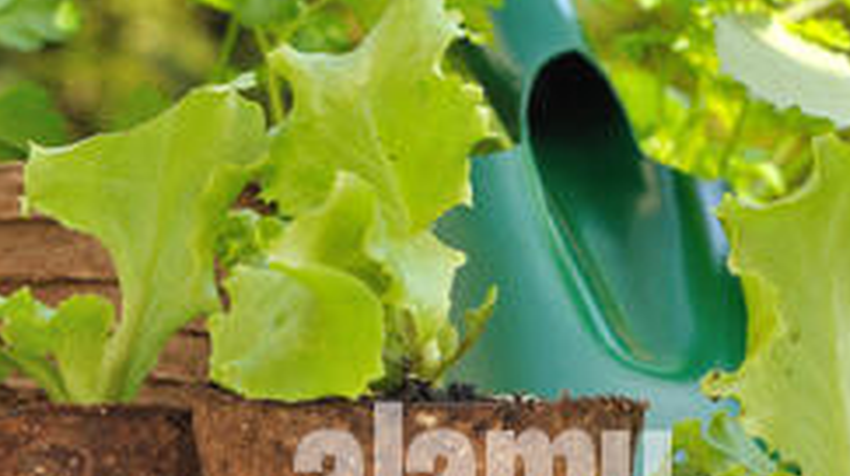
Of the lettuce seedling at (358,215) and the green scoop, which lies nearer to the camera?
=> the lettuce seedling
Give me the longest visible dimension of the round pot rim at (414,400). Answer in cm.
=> about 8 cm
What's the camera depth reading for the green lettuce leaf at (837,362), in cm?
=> about 52 cm
